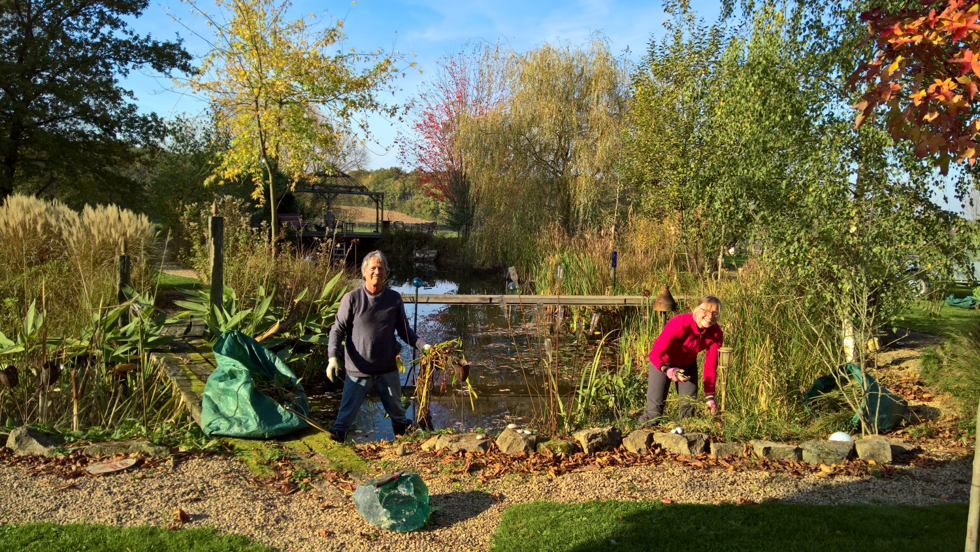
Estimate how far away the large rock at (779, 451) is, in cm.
490.6
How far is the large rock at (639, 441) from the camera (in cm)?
514.1
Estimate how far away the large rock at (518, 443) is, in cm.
502.0
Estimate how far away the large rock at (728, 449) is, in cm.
498.0
